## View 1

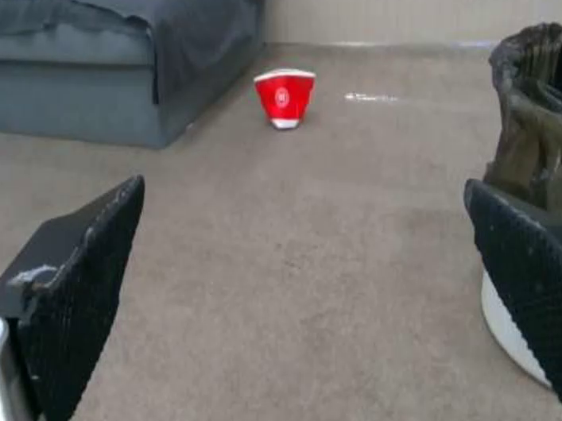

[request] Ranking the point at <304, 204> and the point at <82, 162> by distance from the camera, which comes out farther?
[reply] the point at <82, 162>
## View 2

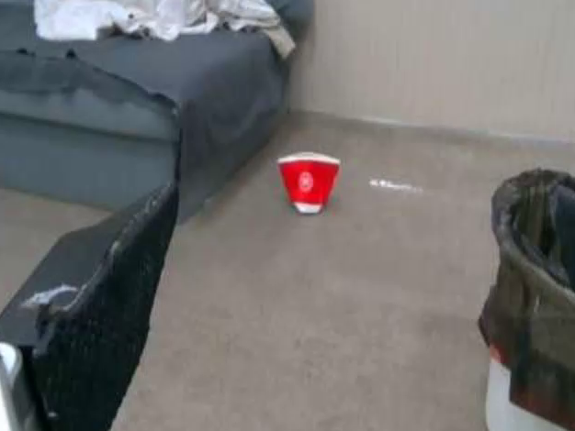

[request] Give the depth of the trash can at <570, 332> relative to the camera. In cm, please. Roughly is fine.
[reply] 46 cm
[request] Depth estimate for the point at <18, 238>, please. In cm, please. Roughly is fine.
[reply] 98 cm
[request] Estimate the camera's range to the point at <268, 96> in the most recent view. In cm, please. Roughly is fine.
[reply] 131 cm
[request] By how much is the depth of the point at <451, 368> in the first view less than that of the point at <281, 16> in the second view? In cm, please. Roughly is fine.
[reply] 98 cm
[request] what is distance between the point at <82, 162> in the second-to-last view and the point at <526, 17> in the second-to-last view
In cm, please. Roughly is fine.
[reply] 138 cm
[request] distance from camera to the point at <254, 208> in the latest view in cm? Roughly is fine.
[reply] 111 cm
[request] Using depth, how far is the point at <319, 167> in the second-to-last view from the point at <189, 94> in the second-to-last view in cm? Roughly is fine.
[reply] 37 cm
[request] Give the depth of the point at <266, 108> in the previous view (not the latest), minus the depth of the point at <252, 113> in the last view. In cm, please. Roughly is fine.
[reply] -27 cm
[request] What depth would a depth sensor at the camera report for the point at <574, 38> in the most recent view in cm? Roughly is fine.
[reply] 133 cm
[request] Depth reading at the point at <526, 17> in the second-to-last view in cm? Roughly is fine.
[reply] 129 cm
